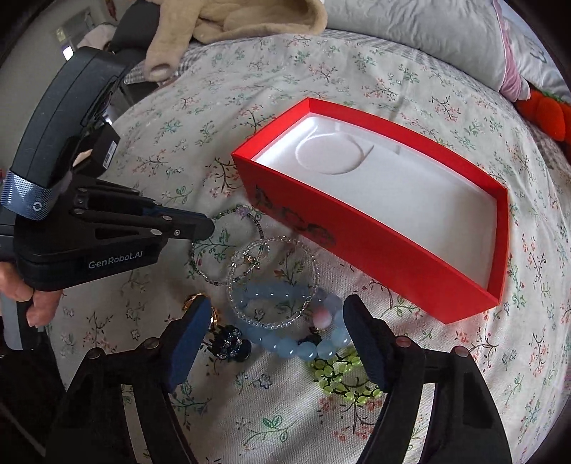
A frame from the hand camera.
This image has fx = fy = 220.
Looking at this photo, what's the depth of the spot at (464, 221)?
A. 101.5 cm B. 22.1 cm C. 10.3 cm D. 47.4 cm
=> C
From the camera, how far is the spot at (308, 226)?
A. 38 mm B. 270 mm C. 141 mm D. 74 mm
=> C
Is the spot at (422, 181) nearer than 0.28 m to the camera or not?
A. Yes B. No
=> A
